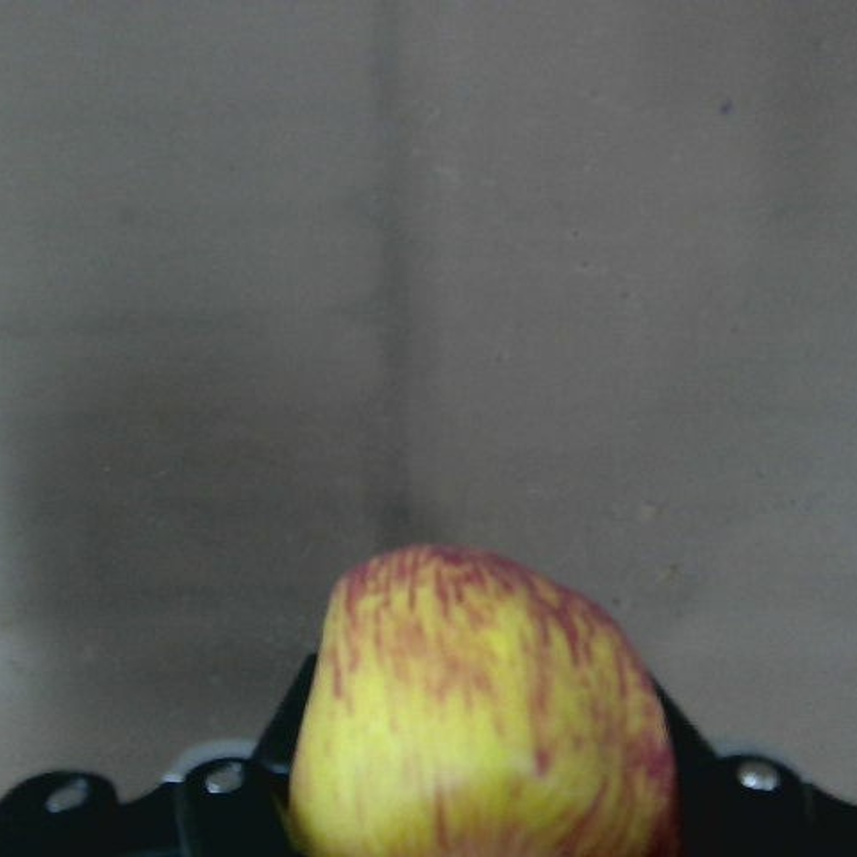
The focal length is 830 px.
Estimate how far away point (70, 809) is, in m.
0.10
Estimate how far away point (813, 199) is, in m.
0.15
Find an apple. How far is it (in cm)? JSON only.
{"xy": [484, 722], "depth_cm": 10.9}
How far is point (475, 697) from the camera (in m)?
0.11
